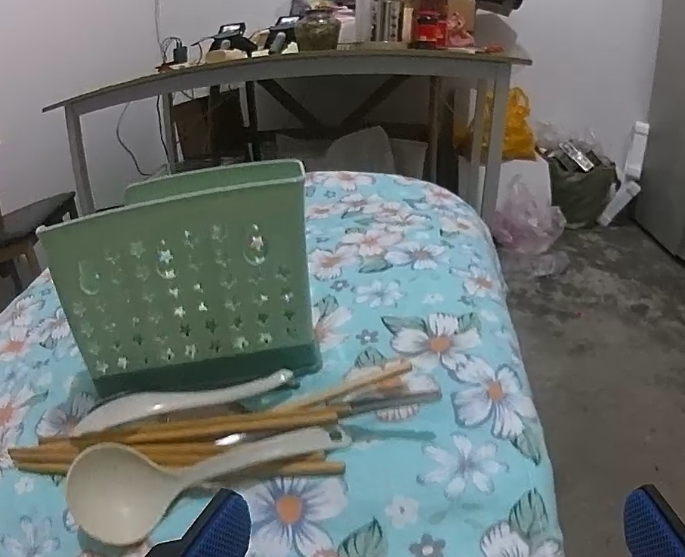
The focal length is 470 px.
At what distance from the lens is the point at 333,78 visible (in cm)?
183.0

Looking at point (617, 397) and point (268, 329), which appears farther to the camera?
point (617, 397)

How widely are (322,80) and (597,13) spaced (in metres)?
1.30

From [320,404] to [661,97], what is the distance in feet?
7.28

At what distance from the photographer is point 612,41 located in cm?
174.7

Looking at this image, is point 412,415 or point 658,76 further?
point 658,76

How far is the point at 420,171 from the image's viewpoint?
59.94 inches

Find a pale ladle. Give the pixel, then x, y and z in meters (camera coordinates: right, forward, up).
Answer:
[125, 487], at (-0.129, 0.224, -0.108)

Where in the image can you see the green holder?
[193, 280]

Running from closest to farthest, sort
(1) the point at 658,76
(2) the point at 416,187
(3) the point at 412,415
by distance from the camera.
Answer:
1. (3) the point at 412,415
2. (2) the point at 416,187
3. (1) the point at 658,76

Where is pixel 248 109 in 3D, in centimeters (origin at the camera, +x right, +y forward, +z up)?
(-46.6, 208.3, 80.7)

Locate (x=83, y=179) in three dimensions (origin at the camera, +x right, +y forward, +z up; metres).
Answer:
(-0.740, 1.153, 0.307)

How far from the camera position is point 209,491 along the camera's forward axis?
0.23 m

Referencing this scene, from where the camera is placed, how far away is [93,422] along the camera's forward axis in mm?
260

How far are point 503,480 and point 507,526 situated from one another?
0.093ft

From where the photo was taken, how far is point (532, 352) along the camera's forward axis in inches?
44.28

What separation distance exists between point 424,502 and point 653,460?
850 millimetres

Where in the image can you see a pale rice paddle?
[163,404]

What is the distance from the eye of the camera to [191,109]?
1.72m

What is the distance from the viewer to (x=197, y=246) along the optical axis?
11.03 inches
